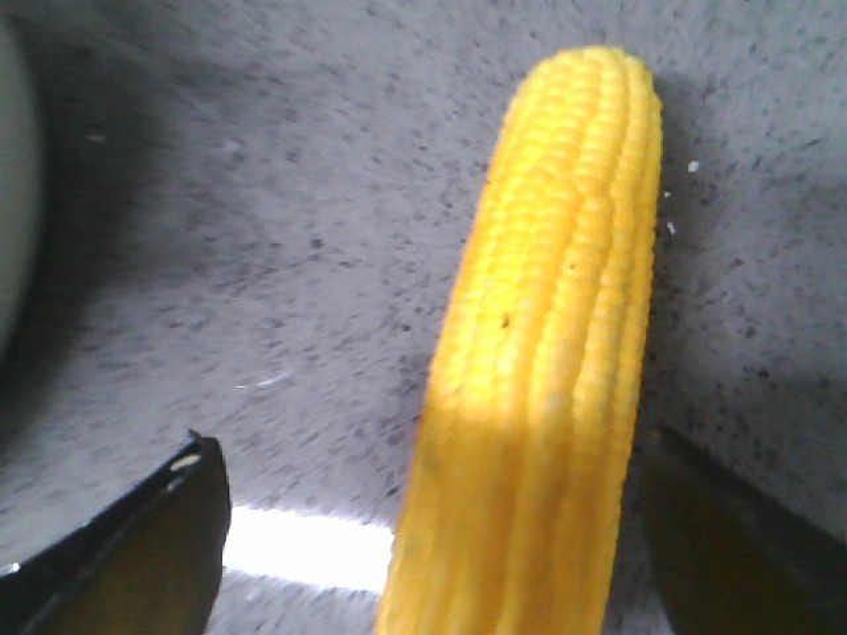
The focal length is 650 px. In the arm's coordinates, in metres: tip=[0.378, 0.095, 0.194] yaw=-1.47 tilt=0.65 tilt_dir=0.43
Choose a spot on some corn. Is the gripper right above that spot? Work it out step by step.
Corn: at (507, 528)
Where the gripper would land: (458, 477)
Error right in the picture ≈ 0.010 m
Error up in the picture ≈ -0.010 m
Picture right, in the arm's axes = (cos(yaw), sin(yaw)) = (cos(-1.47), sin(-1.47)) = (0.101, -0.995)
Picture up, in the arm's axes = (-sin(yaw), cos(yaw)) = (0.995, 0.101)
Move = error right × picture right + error up × picture up = 0.010 × (0.101, -0.995) + (-0.010) × (0.995, 0.101) = (-0.009, -0.011) m
Goal = tip + move = (0.378, 0.095) + (-0.009, -0.011) = (0.369, 0.084) m
Length of the move = √((-0.009)² + (-0.011)²) = 0.014 m
Lined up (within 0.02 m)? 0.014 < 0.02, so yes
